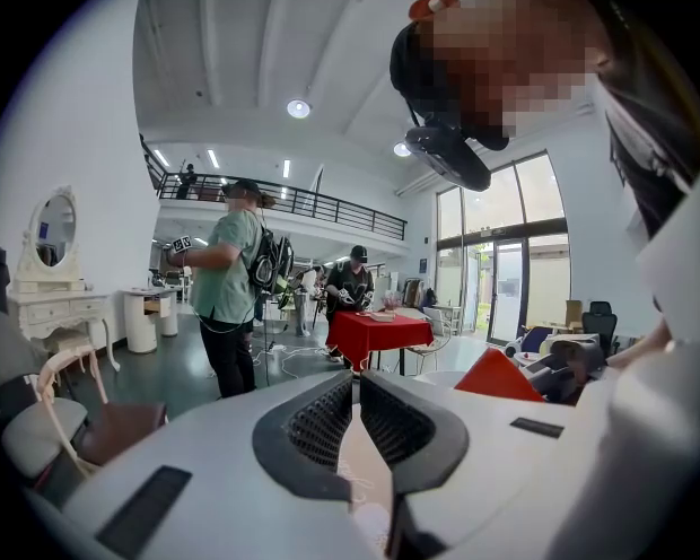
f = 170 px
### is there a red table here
yes

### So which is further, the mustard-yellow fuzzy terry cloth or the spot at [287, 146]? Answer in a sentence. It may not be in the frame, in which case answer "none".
none

